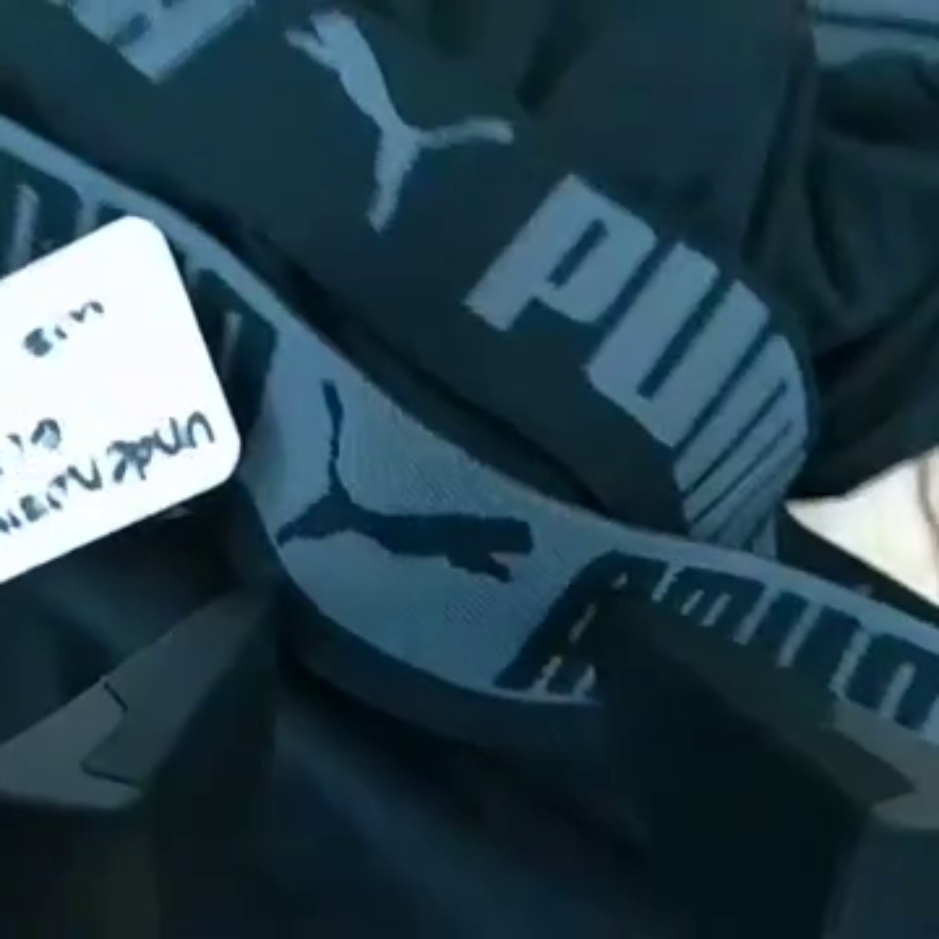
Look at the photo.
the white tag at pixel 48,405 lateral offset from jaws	Left 5 cm
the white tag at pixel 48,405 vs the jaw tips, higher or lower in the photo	Higher
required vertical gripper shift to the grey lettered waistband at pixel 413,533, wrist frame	Up 1 cm
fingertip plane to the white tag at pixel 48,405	1 cm
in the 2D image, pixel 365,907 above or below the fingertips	Below
